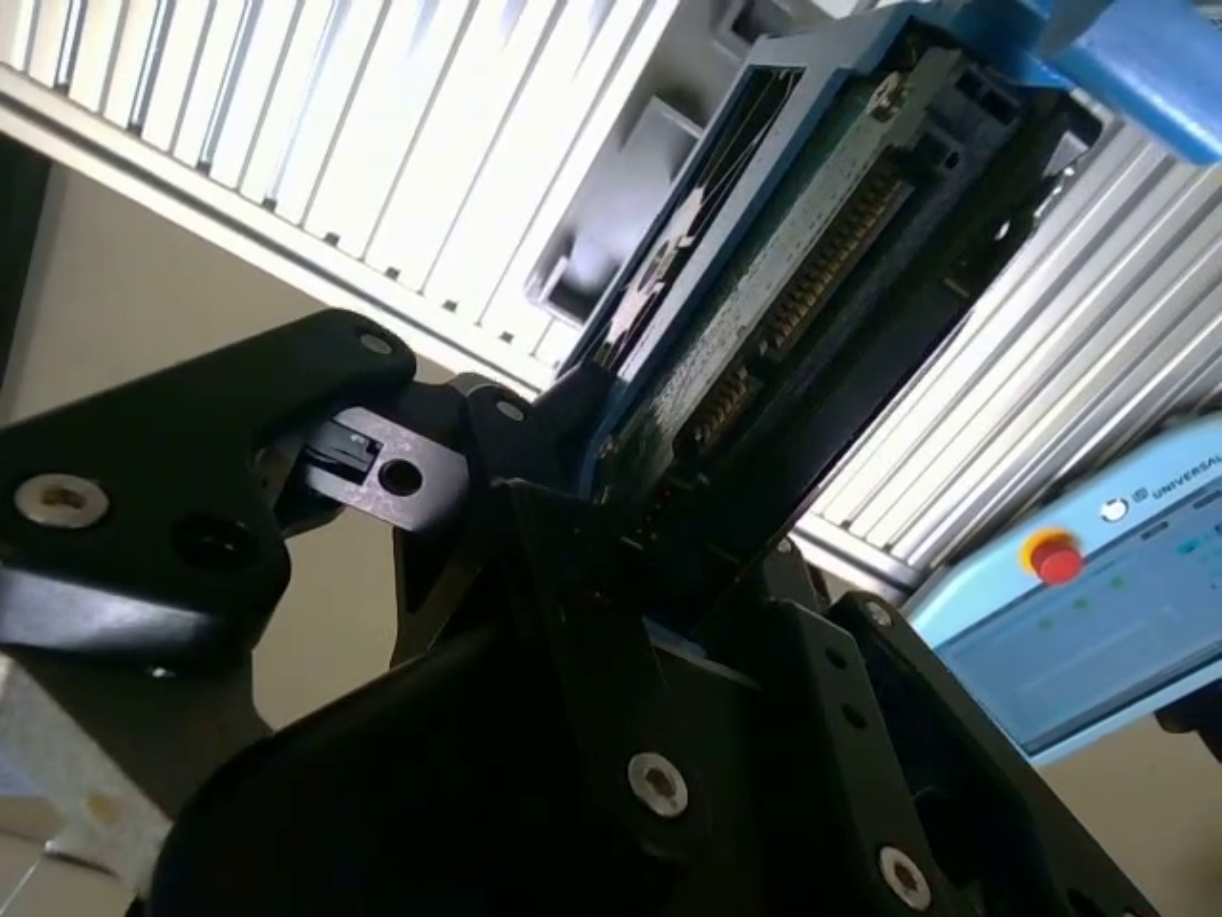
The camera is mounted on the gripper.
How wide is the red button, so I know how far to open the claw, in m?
0.030 m.
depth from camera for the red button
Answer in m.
0.495 m.
